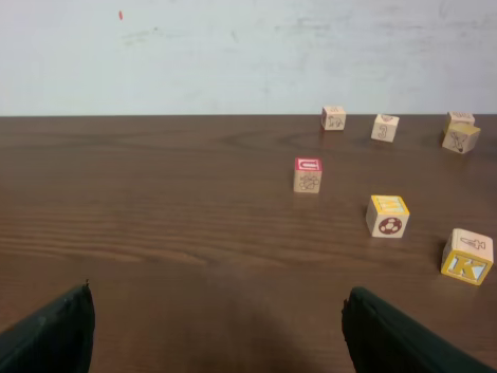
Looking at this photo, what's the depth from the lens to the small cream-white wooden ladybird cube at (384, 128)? about 19.4 inches
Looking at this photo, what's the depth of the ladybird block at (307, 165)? about 15.6 inches
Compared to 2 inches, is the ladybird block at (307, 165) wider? no
